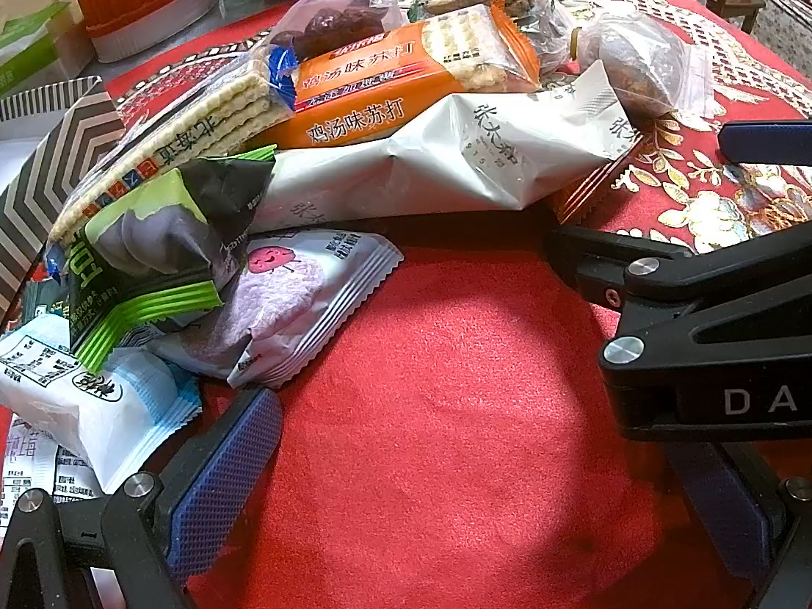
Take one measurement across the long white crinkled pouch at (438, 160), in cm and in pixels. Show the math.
Real size ≈ 3.0 cm
Endpoints: (427, 109), (450, 211)
Apparent size = √((450 - 427)² + (211 - 109)²) = 105 px
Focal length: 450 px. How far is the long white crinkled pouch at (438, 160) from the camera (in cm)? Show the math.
Distance from the camera = focal length · real size / apparent size = 450 · 3.0 / 105 = 12.9 cm
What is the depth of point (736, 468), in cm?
7.1
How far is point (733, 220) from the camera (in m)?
0.156
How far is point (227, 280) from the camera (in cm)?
10.1
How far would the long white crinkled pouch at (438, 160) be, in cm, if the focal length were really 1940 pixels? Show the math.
Distance from the camera = focal length · real size / apparent size = 1940 · 3.0 / 105 = 55.4 cm
